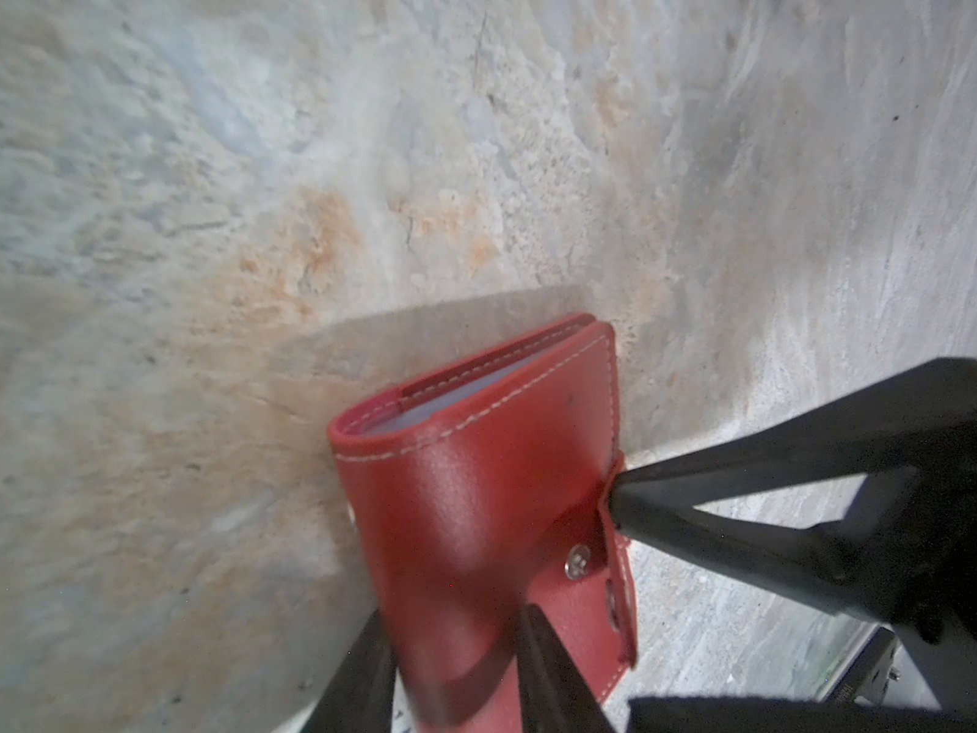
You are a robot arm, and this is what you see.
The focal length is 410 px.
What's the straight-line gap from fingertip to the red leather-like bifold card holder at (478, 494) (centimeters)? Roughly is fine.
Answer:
3
